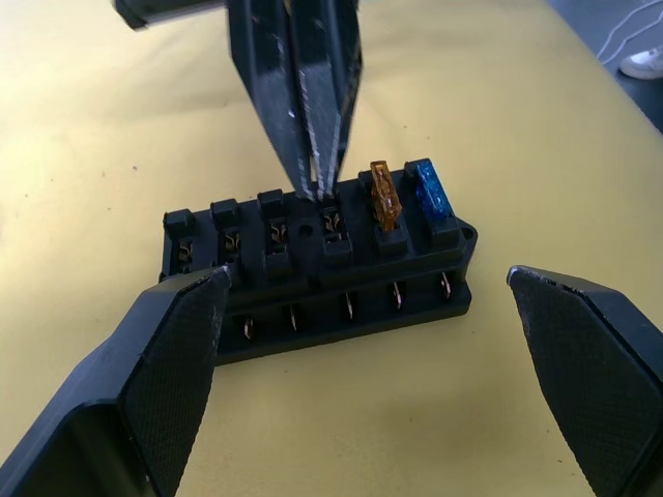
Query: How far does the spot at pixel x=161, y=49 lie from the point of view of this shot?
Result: Depth: 246 mm.
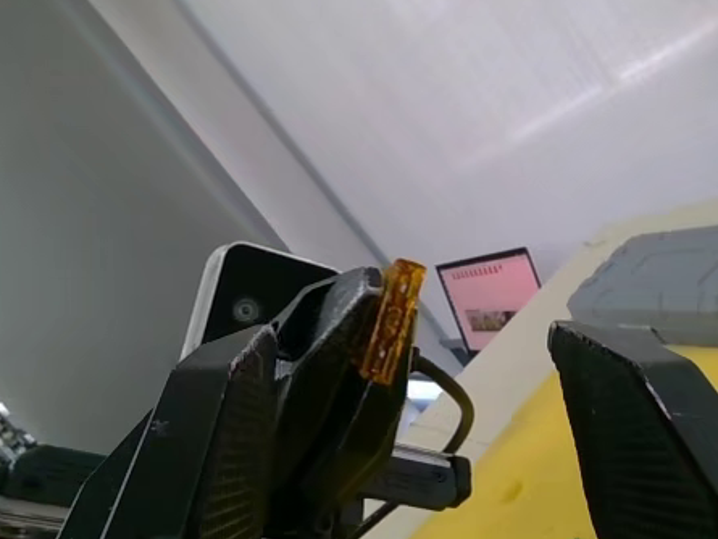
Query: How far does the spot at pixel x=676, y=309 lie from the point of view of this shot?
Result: Depth: 537 mm.
